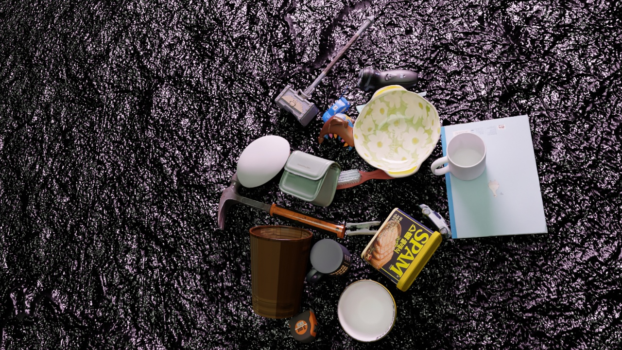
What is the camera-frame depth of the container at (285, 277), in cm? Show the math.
Edge pixels: (279, 225), (279, 318)
True size parallel to the image plane ≈ 19.7 cm
Size in the image = 318 - 225 = 93 px
Focal length ≈ 450 px
Distance from the camera = focal length · true size / size in the image = 450 · 19.7 / 93 = 95.3 cm
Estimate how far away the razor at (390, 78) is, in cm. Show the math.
Edge pixels: (358, 79), (417, 79)
True size parallel to the image plane ≈ 13.9 cm
Size in the image = 417 - 358 = 59 px
Distance from the camera = focal length · true size / size in the image = 450 · 13.9 / 59 = 106.0 cm
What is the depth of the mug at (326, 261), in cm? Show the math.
Edge pixels: (309, 259), (351, 259)
True size parallel to the image plane ≈ 8.8 cm
Size in the image = 351 - 309 = 42 px
Distance from the camera = focal length · true size / size in the image = 450 · 8.8 / 42 = 94.3 cm
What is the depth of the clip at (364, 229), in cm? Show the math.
Edge pixels: (345, 224), (380, 223)
True size parallel to the image plane ≈ 7.7 cm
Size in the image = √((380 - 345)² + (224 - 223)²) = 35 px
Distance from the camera = focal length · true size / size in the image = 450 · 7.7 / 35 = 99.0 cm
